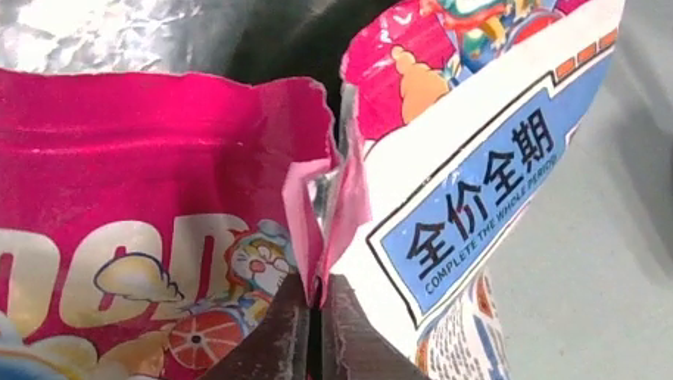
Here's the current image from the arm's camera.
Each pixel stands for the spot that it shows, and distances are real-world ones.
| pixel (423, 152) distance from pixel (224, 203) | 2in |
| depth reading for pixel (148, 211) | 6in |
| viewer distance to pixel (224, 203) | 6in |
| pixel (452, 245)/pixel (555, 311) closer to camera | pixel (452, 245) |
| camera-to-pixel (423, 152) distance | 6in |
| pixel (555, 311) → pixel (148, 211) length | 13in |
| pixel (441, 234)–pixel (532, 115) distance | 2in |
| pixel (441, 234) depth (from camera) | 7in |
